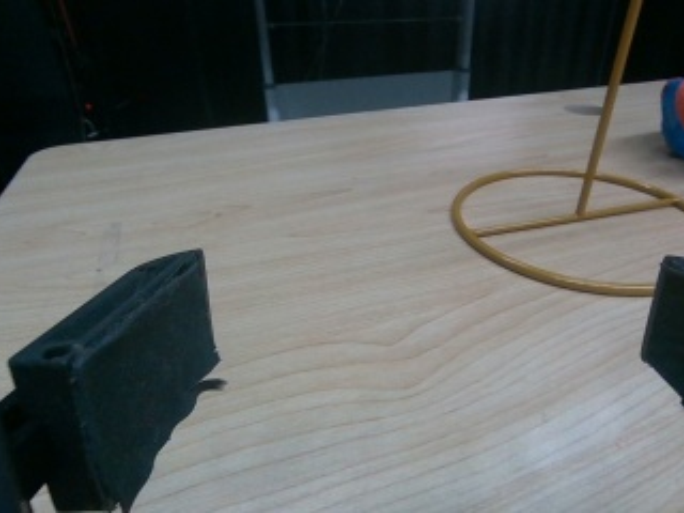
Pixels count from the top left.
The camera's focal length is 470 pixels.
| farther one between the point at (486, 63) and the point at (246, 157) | the point at (486, 63) |
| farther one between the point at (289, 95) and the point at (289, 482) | the point at (289, 95) |
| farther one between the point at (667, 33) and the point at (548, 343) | the point at (667, 33) |
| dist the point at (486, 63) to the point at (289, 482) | 2.439 meters |
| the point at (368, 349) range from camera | 0.196 meters |
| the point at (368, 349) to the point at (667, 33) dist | 1.570 meters |
